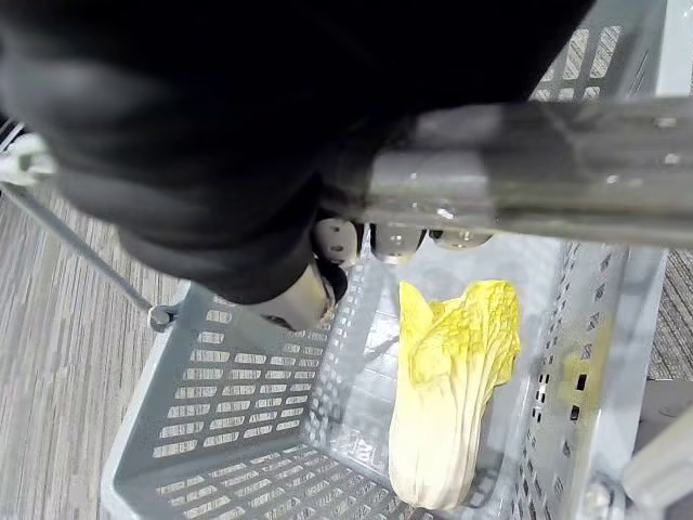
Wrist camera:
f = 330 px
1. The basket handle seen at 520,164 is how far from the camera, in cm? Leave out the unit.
5.3
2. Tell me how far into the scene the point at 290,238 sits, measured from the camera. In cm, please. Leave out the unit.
6.9
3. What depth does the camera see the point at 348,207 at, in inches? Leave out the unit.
2.9
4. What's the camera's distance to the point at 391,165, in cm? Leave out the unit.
6.4
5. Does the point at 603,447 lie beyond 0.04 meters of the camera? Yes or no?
yes
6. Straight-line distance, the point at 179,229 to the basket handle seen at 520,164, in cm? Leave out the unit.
5.9
